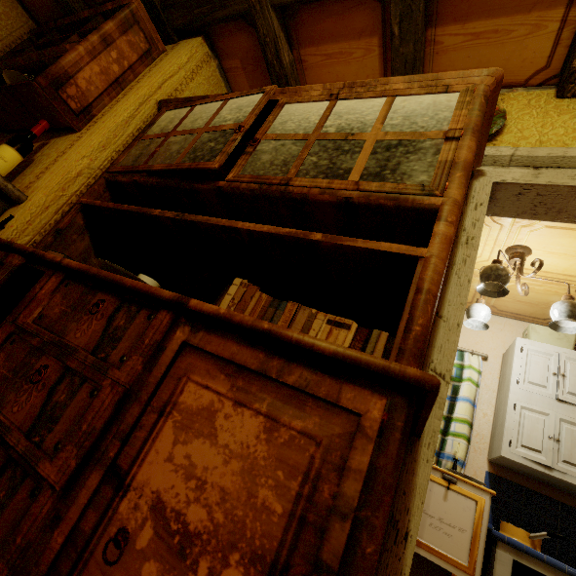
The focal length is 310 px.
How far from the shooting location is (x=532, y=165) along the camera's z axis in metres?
1.45

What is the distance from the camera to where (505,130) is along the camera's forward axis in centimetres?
166

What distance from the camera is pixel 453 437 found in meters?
3.12

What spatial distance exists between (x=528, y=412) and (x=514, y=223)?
1.63m

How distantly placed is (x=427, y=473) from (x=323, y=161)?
44.6 inches

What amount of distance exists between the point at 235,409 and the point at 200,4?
250 centimetres

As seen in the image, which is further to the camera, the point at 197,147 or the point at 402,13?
the point at 402,13

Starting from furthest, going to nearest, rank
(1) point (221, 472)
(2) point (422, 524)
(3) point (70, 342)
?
1. (2) point (422, 524)
2. (3) point (70, 342)
3. (1) point (221, 472)

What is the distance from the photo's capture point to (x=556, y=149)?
4.63 feet

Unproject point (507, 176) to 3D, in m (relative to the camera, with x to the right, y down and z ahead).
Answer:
(1.00, -0.51, 1.46)

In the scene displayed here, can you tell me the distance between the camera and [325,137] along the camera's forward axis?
1298 millimetres

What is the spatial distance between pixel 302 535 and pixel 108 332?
0.72m

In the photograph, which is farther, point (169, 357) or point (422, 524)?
point (422, 524)

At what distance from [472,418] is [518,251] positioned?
1.69 metres

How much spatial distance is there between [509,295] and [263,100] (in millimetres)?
3213

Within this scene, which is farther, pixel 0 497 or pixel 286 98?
pixel 286 98

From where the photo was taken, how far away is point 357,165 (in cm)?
115

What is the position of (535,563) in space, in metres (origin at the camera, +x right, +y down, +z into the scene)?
(1.69, 1.88, 2.20)

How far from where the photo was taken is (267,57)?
2.08 metres

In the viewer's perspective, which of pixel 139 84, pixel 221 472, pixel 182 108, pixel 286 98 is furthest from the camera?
pixel 139 84

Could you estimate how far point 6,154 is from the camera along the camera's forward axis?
164cm

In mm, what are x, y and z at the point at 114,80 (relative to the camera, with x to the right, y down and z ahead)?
(-1126, -1344, 1975)

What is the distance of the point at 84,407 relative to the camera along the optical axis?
758 mm
